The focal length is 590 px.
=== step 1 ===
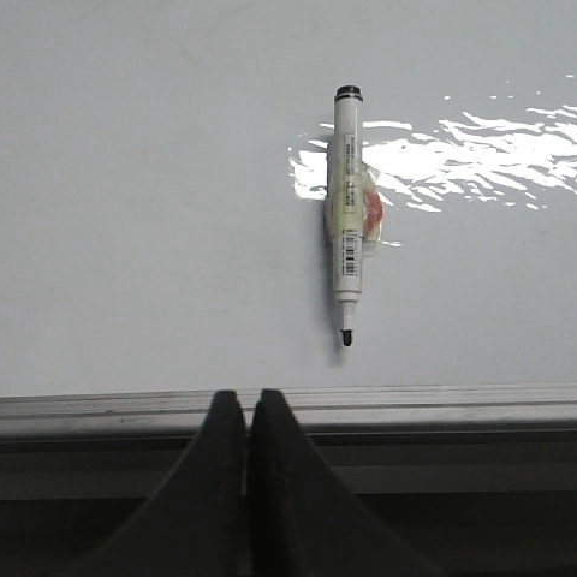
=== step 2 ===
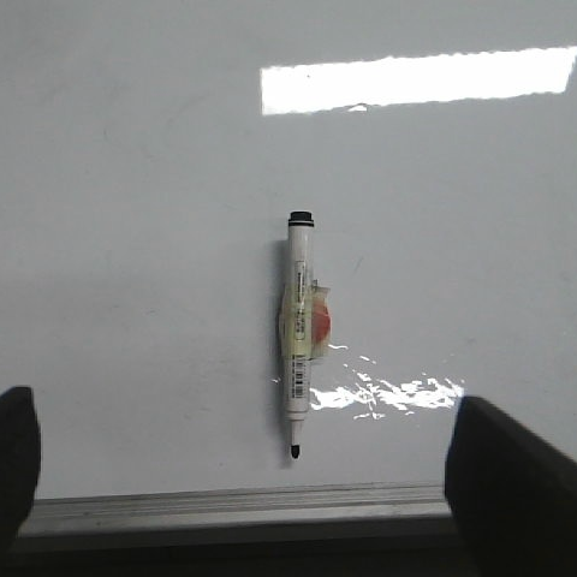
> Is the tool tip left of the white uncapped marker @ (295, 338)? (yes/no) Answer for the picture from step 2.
Yes.
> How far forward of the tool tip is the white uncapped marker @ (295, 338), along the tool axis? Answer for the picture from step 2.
Roughly 0.195 m.
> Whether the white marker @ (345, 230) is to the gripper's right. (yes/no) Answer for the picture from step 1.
Yes.
